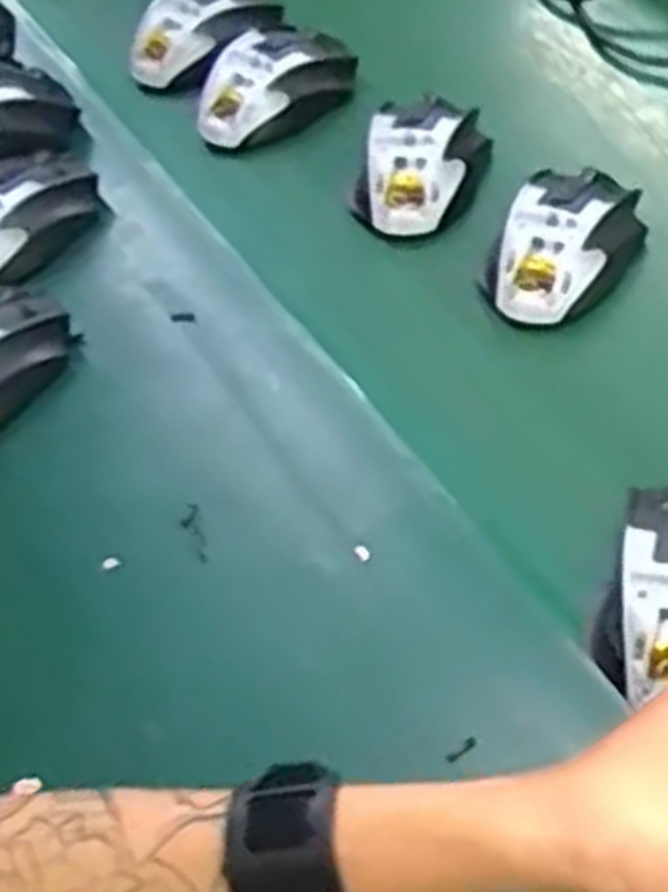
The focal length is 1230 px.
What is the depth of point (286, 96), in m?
0.789
